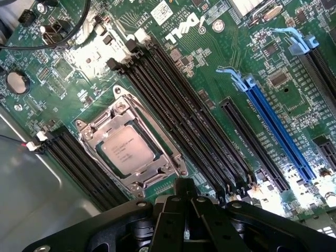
farther from lens, the cpu near (127, 150) or the green motherboard near (210, 68) = The cpu.
closer one (the spot at pixel (96, 160), the spot at pixel (151, 76)) = The spot at pixel (151, 76).
distant one of the spot at pixel (325, 179), the spot at pixel (54, 121) = The spot at pixel (54, 121).
closest to lens, the spot at pixel (56, 53) or the spot at pixel (239, 116) = The spot at pixel (239, 116).
camera depth of the spot at pixel (193, 105) = 0.16 meters.
